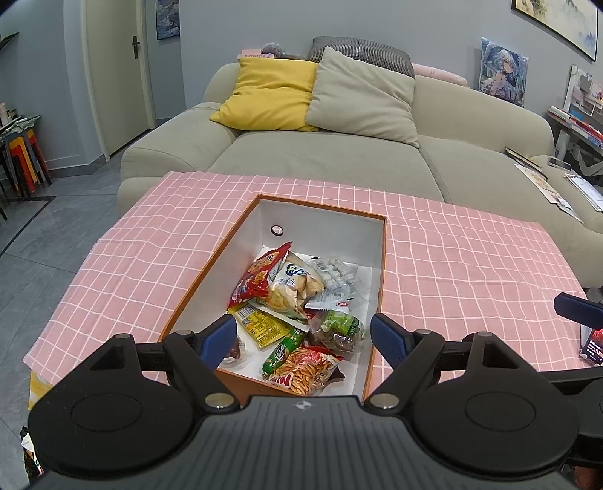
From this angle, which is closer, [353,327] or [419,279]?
[353,327]

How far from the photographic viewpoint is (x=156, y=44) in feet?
6.05

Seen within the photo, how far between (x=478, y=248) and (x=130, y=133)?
2.80 metres

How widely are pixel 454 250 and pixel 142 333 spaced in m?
0.59

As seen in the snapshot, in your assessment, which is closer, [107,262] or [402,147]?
[107,262]

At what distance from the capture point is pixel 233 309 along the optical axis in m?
0.40

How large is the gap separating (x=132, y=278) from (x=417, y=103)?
1.26 m

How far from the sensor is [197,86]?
132.8cm

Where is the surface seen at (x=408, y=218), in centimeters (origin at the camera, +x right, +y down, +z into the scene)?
(23.9, -7.7, 60.2)

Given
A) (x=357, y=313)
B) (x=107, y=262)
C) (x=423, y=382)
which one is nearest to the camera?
(x=423, y=382)

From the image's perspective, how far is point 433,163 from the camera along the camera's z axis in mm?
859

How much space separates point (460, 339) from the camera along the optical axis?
0.38 metres

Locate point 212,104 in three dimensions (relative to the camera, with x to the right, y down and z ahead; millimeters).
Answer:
(-405, -664, 1093)

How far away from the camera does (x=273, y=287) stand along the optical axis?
37.8cm

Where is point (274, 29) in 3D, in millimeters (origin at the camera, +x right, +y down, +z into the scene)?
(-141, -1129, 1094)

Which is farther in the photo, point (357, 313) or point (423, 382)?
point (357, 313)

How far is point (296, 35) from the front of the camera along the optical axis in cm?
111.1

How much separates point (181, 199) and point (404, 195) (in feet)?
1.82

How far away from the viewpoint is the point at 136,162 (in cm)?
75.5

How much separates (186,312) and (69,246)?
134.6 centimetres

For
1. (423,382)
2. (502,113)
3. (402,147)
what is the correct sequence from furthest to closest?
1. (502,113)
2. (402,147)
3. (423,382)

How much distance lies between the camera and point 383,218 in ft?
1.34

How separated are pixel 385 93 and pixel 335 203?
25.74 inches
